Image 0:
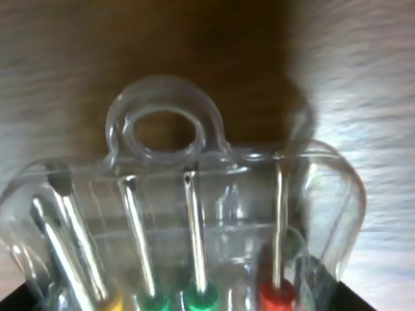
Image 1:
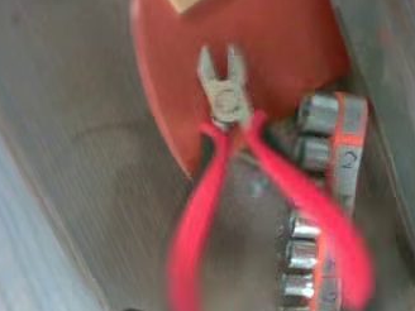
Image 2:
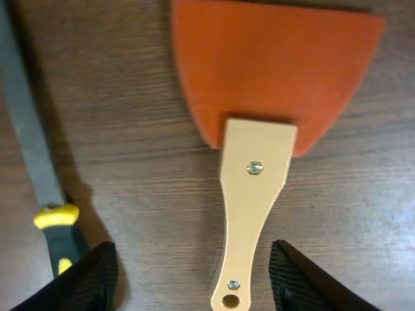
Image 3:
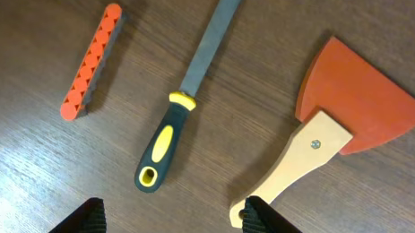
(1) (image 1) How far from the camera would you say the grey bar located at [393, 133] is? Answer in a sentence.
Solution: Looking through the camera, the grey bar located at [393, 133] is about 174 millimeters away.
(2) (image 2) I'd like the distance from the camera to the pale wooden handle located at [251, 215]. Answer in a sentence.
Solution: The distance from the camera to the pale wooden handle located at [251, 215] is 154 millimeters.
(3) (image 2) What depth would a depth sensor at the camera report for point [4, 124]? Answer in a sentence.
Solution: The distance from the camera to point [4, 124] is 160 millimeters.
